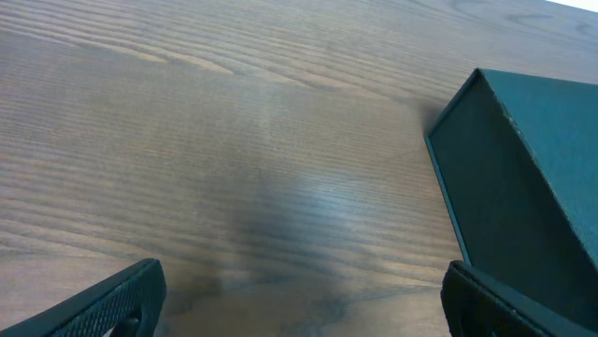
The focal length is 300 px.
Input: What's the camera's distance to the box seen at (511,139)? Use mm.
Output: 191 millimetres.
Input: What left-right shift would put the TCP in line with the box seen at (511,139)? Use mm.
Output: Right by 134 millimetres.
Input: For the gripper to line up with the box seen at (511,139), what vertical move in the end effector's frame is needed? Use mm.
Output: Up by 5 millimetres.
